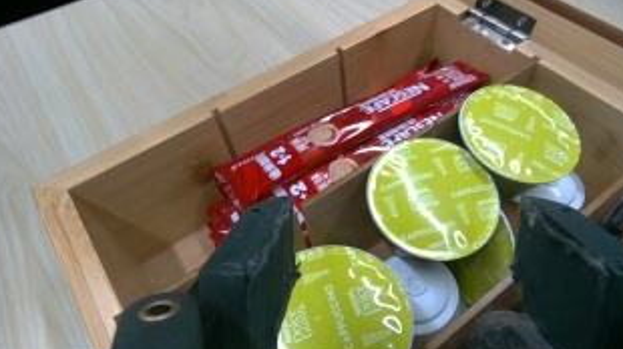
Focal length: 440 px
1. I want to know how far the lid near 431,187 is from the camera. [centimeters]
17.1
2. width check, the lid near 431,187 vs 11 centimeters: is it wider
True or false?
False.
